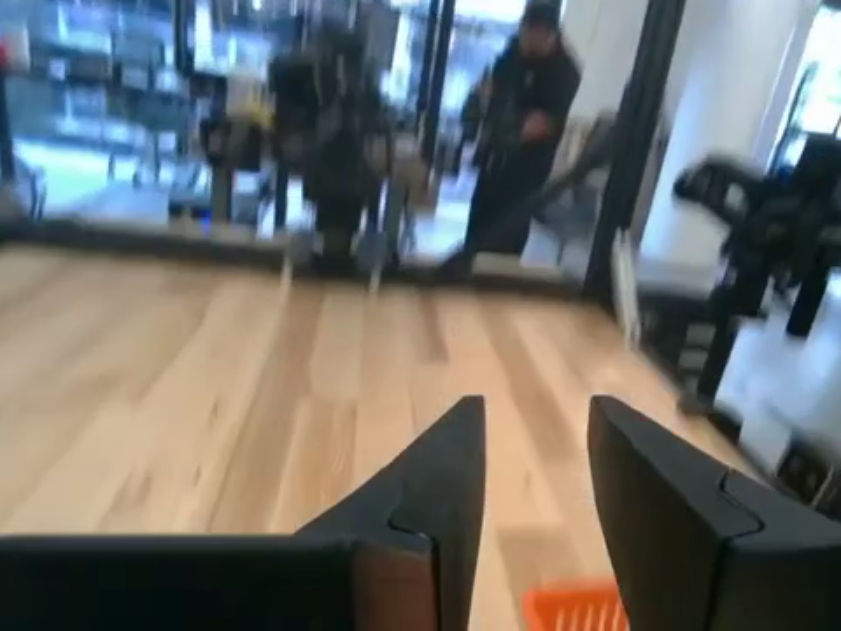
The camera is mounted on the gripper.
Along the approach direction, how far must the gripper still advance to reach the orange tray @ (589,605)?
~3.9 in
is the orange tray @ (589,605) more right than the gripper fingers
yes
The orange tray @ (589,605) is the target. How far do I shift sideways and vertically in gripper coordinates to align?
right: 1.3 in, down: 6.0 in
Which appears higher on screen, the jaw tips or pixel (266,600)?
the jaw tips
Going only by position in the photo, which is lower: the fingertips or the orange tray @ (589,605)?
the orange tray @ (589,605)
